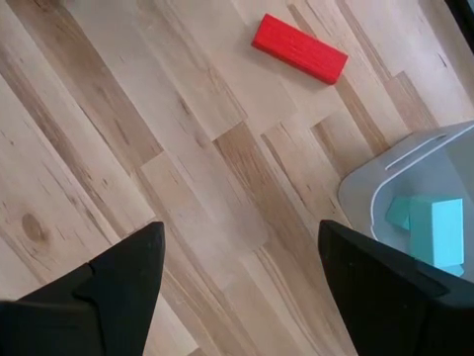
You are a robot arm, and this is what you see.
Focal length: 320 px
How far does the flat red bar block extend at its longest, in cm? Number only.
9.0
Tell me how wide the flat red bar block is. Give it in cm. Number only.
3.2
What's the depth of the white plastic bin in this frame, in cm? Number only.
28.3
